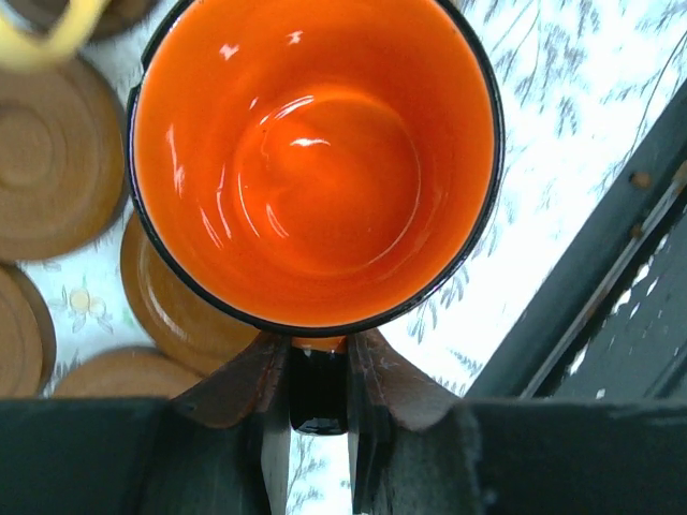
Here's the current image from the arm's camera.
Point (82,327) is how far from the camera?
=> The camera is 238 millimetres from point (82,327).
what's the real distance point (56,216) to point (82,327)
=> 60 millimetres
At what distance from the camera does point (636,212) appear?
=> It's 231 millimetres away.
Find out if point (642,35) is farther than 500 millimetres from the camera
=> No
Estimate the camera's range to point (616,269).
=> Roughly 228 millimetres from the viewpoint.
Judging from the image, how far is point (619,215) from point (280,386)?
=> Close to 214 millimetres.
